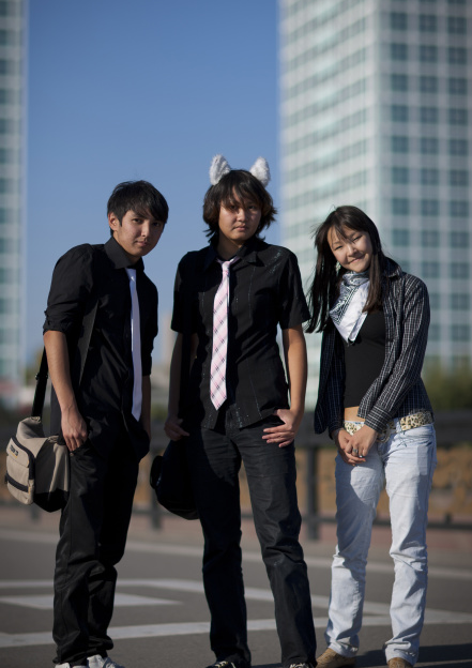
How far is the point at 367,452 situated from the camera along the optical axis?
4.91 meters

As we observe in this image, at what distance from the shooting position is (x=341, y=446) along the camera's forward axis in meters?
4.96

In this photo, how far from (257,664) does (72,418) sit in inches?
66.1

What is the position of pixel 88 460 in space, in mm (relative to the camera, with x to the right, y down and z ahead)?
(-615, 528, 4585)

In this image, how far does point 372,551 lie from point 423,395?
739 centimetres

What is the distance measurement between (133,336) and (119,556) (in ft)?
3.12

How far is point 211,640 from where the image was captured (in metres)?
4.86

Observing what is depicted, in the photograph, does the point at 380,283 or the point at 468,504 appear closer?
the point at 380,283

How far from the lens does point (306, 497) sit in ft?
44.3

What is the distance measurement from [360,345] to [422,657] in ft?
5.41

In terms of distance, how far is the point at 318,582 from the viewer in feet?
31.5

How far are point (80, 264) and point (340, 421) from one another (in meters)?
1.40

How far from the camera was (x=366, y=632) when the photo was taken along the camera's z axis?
643 cm

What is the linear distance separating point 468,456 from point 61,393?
330 inches

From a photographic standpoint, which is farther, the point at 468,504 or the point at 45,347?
the point at 468,504

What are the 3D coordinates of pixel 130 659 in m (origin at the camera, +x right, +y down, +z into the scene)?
(-0.54, 1.65, 5.57)

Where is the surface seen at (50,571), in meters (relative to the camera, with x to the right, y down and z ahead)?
(-1.83, 2.34, 10.88)

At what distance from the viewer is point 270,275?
15.9 feet

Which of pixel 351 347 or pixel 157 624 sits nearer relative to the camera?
pixel 351 347

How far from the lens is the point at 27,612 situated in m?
7.61

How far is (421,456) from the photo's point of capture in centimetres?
489

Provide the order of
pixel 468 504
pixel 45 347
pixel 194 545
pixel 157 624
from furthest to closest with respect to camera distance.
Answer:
pixel 194 545, pixel 468 504, pixel 157 624, pixel 45 347

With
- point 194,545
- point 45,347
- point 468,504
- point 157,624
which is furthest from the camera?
point 194,545
